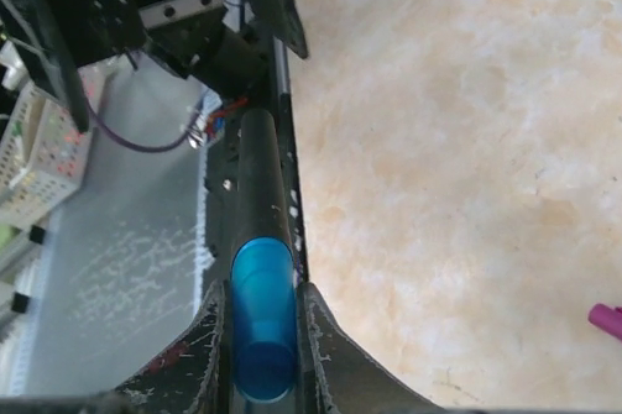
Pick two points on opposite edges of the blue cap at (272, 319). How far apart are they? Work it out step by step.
Actual size ≈ 1.4 cm
Edges: (233, 321), (296, 318)
Apparent size = sqrt((296 - 233)^2 + (321 - 318)^2) = 63 px
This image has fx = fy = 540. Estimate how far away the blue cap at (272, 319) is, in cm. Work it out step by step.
Distance from the camera = focal length * actual size / apparent size = 540 * 1.4 / 63 = 12.0 cm
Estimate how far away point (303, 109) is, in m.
0.50
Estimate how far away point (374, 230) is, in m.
0.38
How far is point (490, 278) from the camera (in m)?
0.30
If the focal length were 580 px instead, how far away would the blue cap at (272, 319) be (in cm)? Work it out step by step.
Distance from the camera = focal length * actual size / apparent size = 580 * 1.4 / 63 = 12.9 cm
